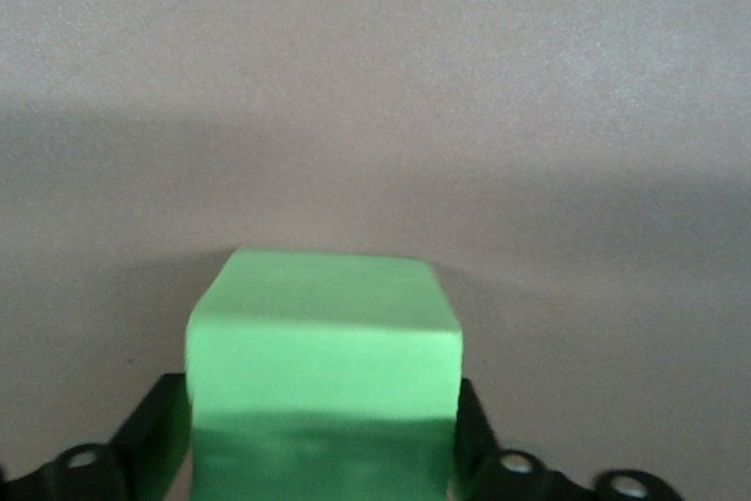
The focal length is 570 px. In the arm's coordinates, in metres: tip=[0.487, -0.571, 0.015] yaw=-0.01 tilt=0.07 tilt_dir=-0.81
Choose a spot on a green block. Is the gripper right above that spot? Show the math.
Green block: at (325, 356)
Going straight down, the gripper lands at: (315, 417)
Error right in the image ≈ 0.004 m
Error up in the image ≈ 0.033 m
Image right, in the arm's axes = (cos(yaw), sin(yaw)) = (cos(-0.01), sin(-0.01)) = (1.000, -0.010)
Image up, in the arm's axes = (-sin(yaw), cos(yaw)) = (0.010, 1.000)
Move = error right · image right + error up · image up = 0.004 · (1.000, -0.010) + 0.033 · (0.010, 1.000) = (0.004, 0.033) m
Goal = tip + move = (0.487, -0.571) + (0.004, 0.033) = (0.491, -0.538) m
Distance to move = √(0.004² + 0.033²) = 0.033 m
Lined up (within 0.02 m)? 0.033 ≥ 0.02, so no
